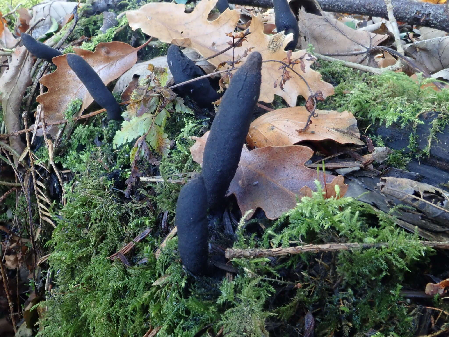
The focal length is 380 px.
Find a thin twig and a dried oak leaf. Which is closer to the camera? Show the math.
Thin twig: at (359, 66), depth ≈ 24.2 cm
Dried oak leaf: at (272, 177), depth ≈ 17.6 cm
Comparison: 17.6 < 24.2
Answer: dried oak leaf
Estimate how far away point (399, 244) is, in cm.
14.1
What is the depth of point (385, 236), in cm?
14.5
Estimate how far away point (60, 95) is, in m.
0.239
